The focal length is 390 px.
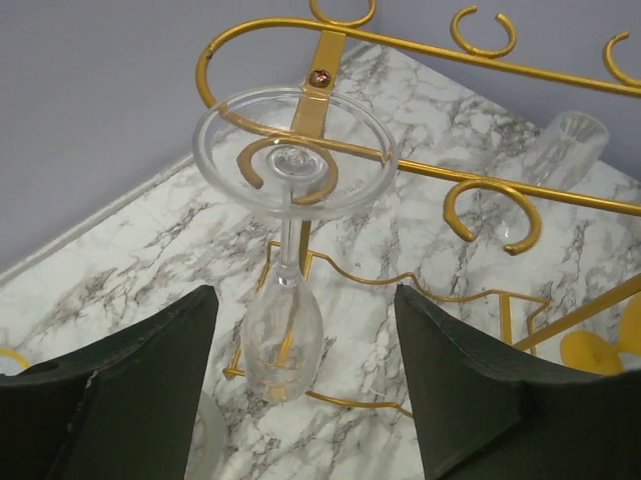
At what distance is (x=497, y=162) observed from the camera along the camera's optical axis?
2.105ft

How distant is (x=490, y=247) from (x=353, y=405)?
294 millimetres

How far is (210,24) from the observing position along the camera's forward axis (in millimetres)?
486

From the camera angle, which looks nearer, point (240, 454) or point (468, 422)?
point (468, 422)

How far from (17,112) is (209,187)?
232 mm

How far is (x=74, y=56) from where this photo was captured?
0.381 m

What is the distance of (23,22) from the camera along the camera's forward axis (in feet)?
1.092

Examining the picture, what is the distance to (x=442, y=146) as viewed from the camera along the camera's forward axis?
2.133 feet

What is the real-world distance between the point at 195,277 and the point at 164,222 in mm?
96

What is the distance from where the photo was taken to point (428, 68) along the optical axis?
2.515 ft

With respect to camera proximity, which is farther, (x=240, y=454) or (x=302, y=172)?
(x=240, y=454)

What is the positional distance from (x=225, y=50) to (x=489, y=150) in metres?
0.443

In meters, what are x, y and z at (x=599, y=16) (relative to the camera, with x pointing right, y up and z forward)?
(0.416, 0.345, 0.587)

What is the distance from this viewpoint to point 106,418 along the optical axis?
74 mm

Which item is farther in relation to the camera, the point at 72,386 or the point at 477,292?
the point at 477,292

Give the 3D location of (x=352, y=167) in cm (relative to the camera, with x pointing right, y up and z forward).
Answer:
(1.0, 2.8, 14.3)

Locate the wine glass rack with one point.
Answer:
(323, 59)

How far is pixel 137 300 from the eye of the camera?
45.6cm
